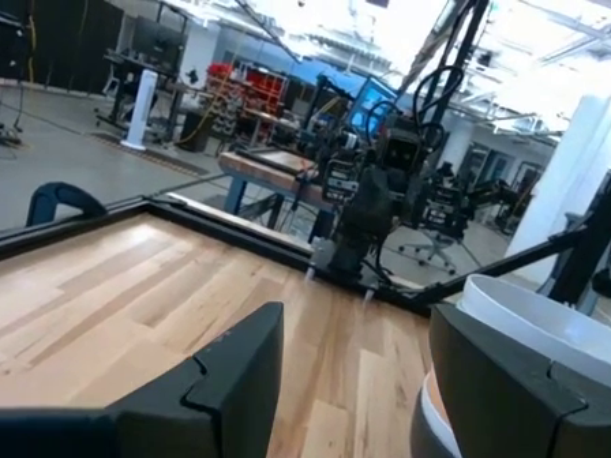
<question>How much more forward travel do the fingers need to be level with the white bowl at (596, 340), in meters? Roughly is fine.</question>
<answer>0.22 m</answer>
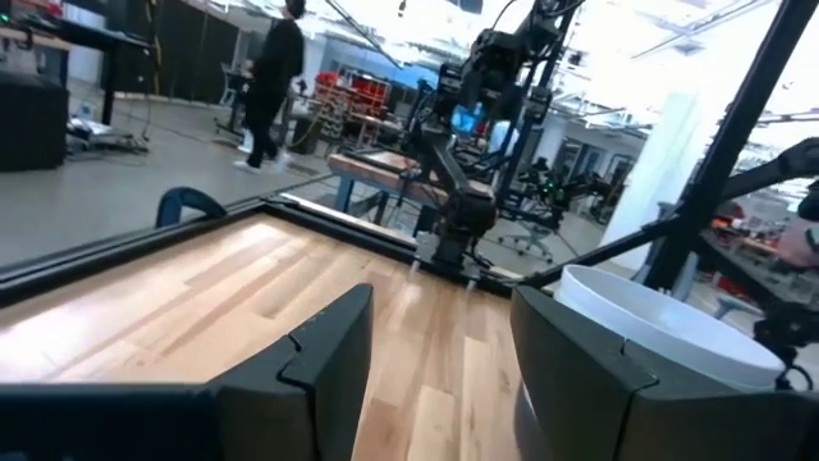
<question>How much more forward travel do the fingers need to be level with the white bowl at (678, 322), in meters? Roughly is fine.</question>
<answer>0.21 m</answer>
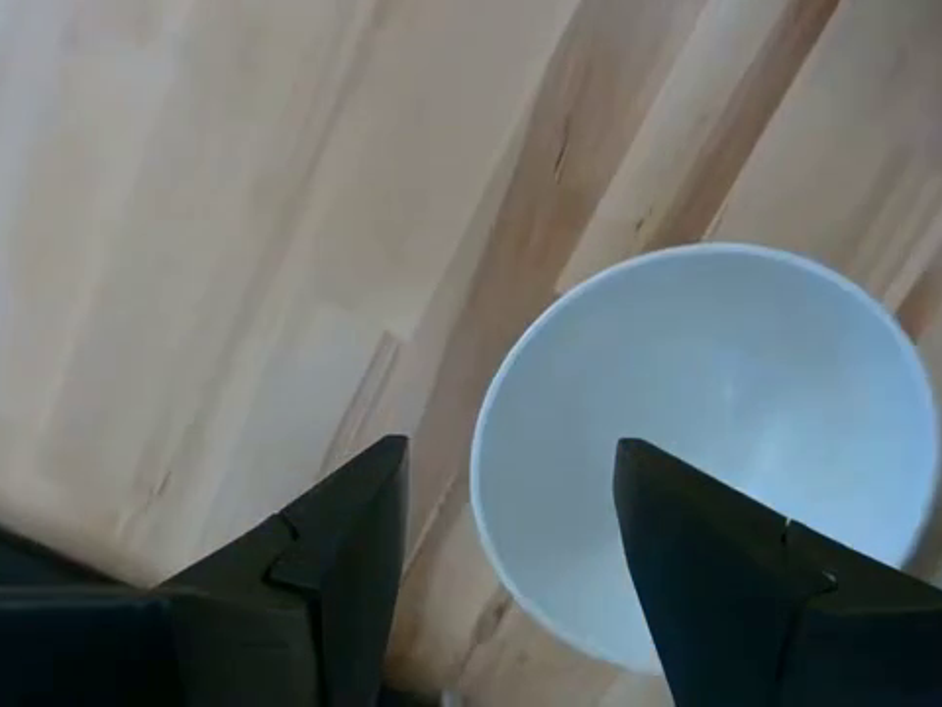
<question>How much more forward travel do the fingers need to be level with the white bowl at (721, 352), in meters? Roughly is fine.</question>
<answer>0.14 m</answer>
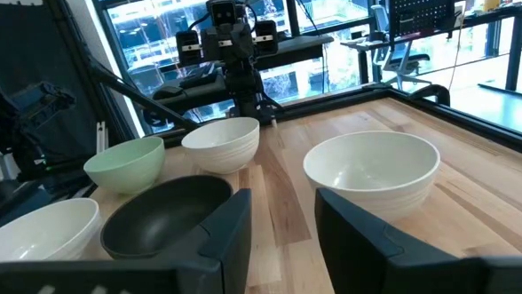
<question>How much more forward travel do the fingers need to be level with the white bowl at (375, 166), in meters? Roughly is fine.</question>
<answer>0.28 m</answer>
